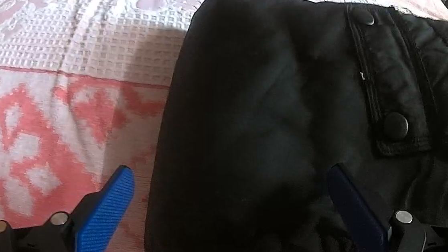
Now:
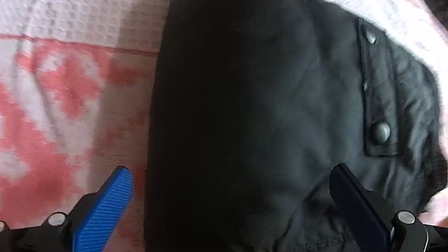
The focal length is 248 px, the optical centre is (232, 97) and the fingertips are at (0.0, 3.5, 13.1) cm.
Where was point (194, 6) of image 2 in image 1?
[199, 38]
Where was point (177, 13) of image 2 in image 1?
[187, 47]
